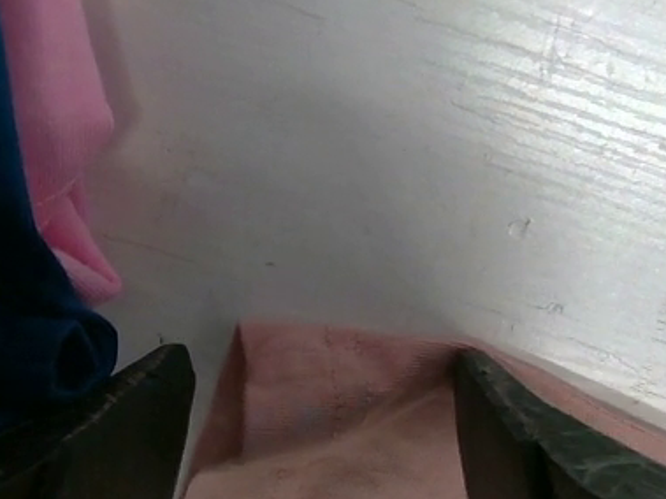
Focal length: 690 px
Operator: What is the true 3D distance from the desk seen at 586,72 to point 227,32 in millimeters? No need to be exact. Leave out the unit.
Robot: 70
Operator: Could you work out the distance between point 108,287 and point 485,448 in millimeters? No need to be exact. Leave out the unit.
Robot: 78
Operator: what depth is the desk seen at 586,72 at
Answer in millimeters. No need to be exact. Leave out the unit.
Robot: 133
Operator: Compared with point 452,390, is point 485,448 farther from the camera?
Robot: no
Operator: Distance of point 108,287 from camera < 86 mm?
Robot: no
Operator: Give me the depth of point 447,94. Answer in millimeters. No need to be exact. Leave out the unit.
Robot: 137
